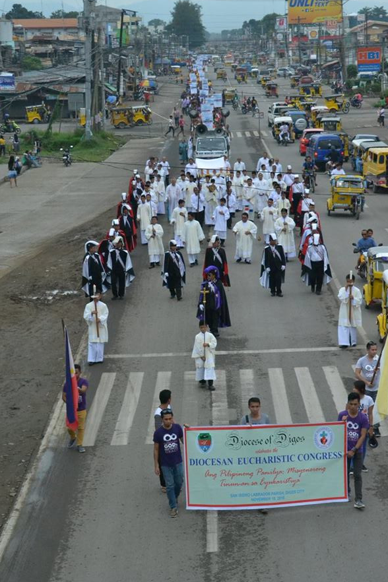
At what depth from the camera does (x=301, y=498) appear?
11613 mm

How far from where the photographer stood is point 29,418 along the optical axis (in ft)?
50.5

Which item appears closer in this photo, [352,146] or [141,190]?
[141,190]

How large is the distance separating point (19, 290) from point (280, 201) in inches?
310

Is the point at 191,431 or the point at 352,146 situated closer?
the point at 191,431

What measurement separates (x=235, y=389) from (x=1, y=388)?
3.85 metres

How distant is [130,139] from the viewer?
202ft

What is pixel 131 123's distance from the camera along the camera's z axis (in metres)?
69.8

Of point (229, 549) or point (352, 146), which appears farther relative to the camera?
point (352, 146)

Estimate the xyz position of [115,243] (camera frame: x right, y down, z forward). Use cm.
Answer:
(-169, -101, 2222)

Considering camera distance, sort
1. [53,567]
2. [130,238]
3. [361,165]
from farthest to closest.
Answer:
[361,165] > [130,238] > [53,567]

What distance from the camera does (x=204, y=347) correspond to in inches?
632

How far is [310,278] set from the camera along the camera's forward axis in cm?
2269

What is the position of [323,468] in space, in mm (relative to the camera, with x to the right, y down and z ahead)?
(1437, 1974, 11543)

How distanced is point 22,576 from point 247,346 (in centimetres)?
900

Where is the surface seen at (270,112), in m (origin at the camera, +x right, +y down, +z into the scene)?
(4.61, -10.69, 62.22)

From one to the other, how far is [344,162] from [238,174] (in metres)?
13.7

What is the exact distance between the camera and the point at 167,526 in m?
11.4

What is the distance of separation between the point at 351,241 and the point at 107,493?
17.6 m

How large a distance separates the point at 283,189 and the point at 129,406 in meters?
15.8

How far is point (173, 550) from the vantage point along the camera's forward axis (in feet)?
35.3

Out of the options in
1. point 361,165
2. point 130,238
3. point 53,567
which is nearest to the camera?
point 53,567

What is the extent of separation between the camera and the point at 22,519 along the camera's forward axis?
11.8m
